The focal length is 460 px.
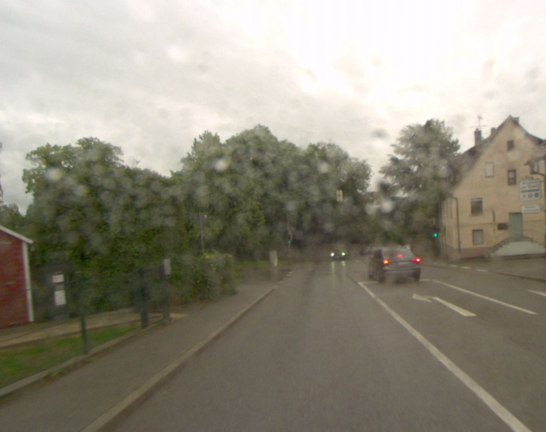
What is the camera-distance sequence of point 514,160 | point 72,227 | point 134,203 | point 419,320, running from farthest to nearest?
point 514,160
point 134,203
point 72,227
point 419,320

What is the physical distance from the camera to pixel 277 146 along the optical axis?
5632 cm

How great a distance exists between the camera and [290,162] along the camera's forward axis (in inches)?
2179

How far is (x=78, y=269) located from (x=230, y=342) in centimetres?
485

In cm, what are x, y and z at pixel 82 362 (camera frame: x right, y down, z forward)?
(-275, 216, 695)

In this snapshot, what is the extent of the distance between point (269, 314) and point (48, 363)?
5.70m

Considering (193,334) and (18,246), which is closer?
(193,334)

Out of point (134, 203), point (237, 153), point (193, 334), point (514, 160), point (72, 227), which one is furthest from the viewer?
point (237, 153)

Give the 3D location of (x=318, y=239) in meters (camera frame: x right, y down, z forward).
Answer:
(7.74, 3.92, 73.31)

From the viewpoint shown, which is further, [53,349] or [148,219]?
[148,219]

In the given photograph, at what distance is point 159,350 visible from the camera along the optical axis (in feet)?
24.8

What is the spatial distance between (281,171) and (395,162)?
19329mm

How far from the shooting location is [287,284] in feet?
70.2

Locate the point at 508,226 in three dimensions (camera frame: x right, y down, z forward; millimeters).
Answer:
(18715, 820, 34694)

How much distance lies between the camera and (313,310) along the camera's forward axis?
39.1ft

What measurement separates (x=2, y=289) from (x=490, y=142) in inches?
1366

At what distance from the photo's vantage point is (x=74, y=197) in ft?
34.4

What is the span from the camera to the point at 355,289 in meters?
16.9

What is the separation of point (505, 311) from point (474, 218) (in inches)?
1093

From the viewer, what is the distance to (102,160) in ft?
216

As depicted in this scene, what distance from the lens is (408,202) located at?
205 ft

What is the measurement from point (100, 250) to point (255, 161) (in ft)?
151

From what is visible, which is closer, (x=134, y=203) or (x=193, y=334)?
(x=193, y=334)
